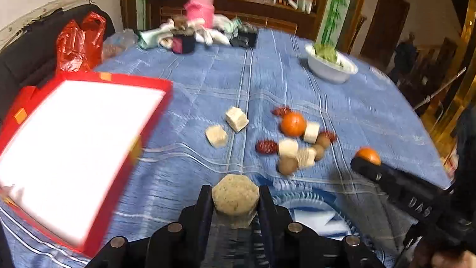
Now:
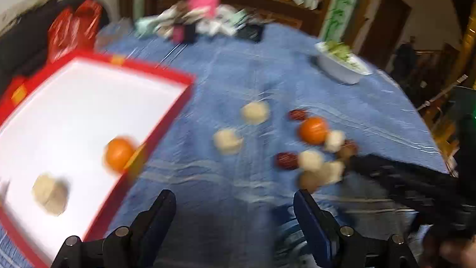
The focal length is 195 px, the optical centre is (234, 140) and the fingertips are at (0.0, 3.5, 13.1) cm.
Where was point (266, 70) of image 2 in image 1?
[257, 73]
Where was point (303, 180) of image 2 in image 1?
[282, 164]
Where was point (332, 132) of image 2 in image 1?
[312, 125]
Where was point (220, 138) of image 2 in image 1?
[211, 132]
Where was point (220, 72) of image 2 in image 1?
[215, 77]
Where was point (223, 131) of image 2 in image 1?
[214, 126]
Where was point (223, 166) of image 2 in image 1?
[213, 153]
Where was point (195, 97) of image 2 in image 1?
[192, 98]
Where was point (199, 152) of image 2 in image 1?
[194, 142]
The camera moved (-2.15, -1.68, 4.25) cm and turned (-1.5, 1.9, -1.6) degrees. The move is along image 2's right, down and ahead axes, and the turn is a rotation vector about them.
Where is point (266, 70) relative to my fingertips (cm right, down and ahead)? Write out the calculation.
Match in image 1: (257, 73)
Lens distortion: too large to triangulate
Estimated depth ~ 33.7 cm
Right of the camera ~ 5.9 cm
Down from the camera ~ -12.7 cm
Offset = (right, down, depth) - fingertips = (5.9, -12.7, 33.7) - (0.0, 3.5, 13.1) = (5.9, -16.2, 20.6) cm
Would the fingertips close on that exact spot? no
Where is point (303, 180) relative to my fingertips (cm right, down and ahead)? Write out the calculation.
Match in image 1: (282, 164)
Lens distortion: too large to triangulate
Estimated depth ~ 17.5 cm
Right of the camera ~ 6.6 cm
Down from the camera ~ 3.9 cm
Offset = (right, down, depth) - fingertips = (6.6, 3.9, 17.5) - (0.0, 3.5, 13.1) = (6.6, 0.4, 4.4) cm
Would the fingertips close on that exact spot? no
